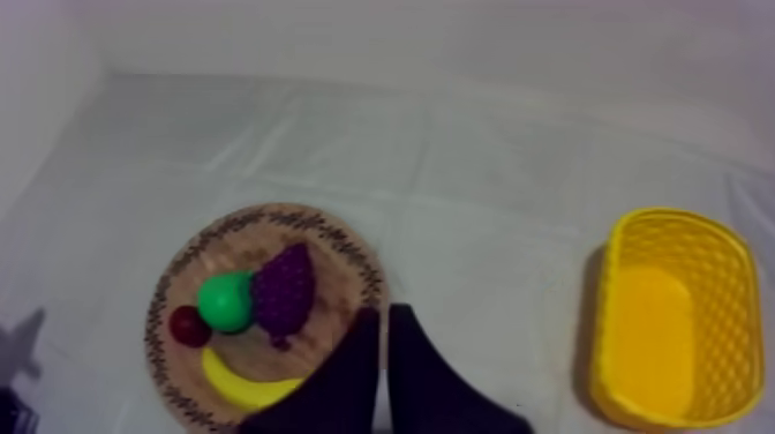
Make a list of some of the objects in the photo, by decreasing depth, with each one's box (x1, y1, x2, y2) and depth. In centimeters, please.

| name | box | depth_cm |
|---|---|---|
| round brown plate | [145, 203, 386, 432] | 49.5 |
| purple grape bunch | [250, 244, 315, 351] | 44.4 |
| dark red ball | [168, 306, 212, 347] | 44.3 |
| green ball | [197, 271, 251, 332] | 44.2 |
| yellow plastic basket | [590, 208, 763, 432] | 43.0 |
| yellow banana | [202, 347, 303, 412] | 42.3 |

